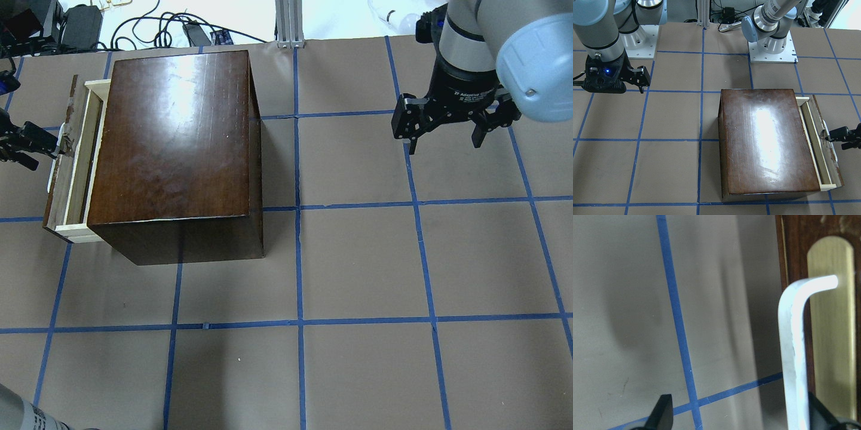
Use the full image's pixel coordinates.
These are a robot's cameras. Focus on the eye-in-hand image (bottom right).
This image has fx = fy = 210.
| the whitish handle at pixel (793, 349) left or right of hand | Right |
